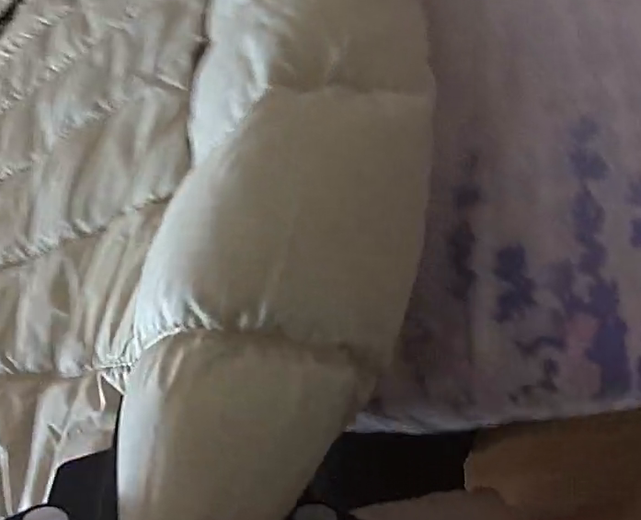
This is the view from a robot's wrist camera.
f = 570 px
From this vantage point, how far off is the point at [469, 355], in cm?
about 13.2 centimetres
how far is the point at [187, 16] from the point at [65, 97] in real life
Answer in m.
about 0.068 metres
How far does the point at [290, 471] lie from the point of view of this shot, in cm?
about 8.4 centimetres
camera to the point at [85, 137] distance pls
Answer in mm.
about 194 millimetres
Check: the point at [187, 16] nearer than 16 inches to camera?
yes
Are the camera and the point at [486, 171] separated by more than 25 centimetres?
no
